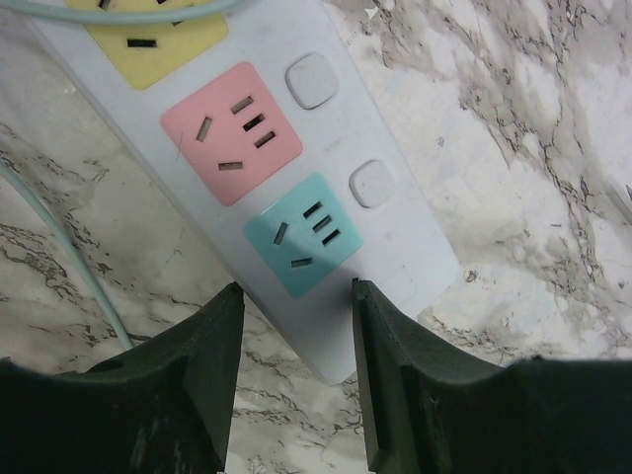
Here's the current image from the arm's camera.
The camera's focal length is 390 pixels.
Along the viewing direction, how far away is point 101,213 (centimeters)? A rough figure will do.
14
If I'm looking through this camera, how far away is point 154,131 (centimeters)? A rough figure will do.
11
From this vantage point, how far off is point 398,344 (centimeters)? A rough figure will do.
8
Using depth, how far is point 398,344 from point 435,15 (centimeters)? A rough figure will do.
16
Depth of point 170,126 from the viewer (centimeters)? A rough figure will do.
11
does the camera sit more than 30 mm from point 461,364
Yep
